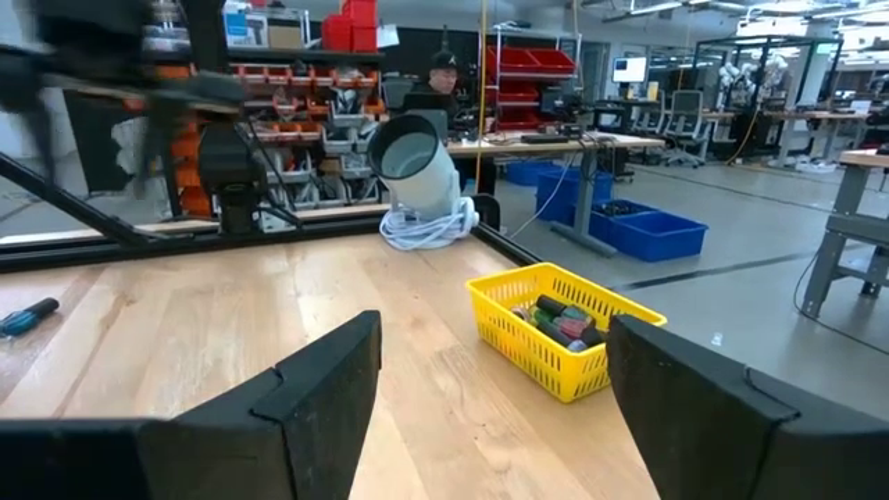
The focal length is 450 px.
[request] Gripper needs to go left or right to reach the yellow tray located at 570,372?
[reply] Right.
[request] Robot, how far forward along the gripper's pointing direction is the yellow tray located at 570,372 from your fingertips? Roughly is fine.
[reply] ~8 in.
